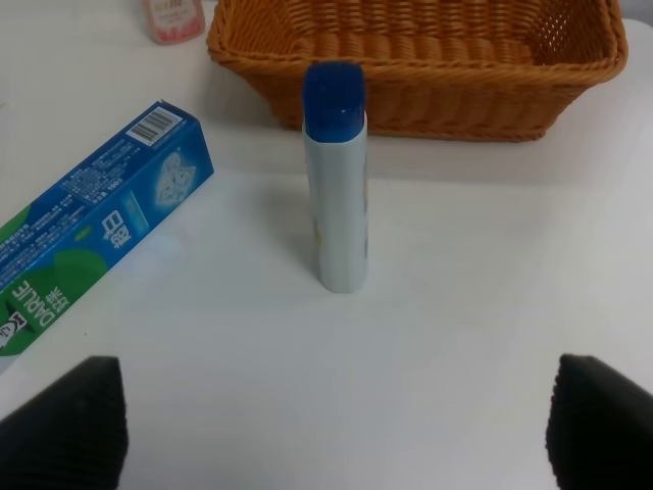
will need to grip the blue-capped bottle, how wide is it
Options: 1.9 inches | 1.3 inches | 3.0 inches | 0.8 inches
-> 1.3 inches
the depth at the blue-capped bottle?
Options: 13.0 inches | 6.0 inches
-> 13.0 inches
